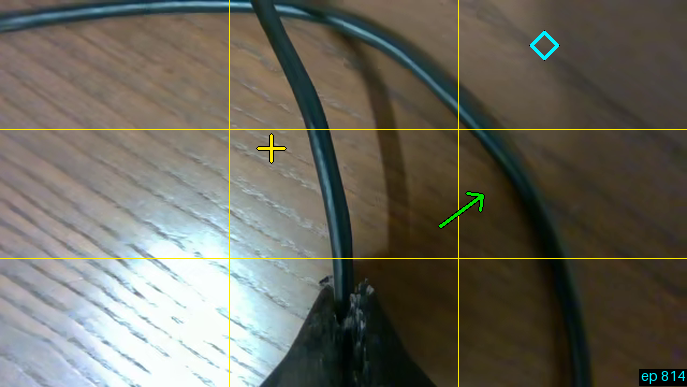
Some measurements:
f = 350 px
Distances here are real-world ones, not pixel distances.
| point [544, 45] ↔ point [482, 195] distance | 1.7 inches |
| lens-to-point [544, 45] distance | 3.6 inches |
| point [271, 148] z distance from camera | 3.9 inches |
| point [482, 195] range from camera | 3.8 inches |
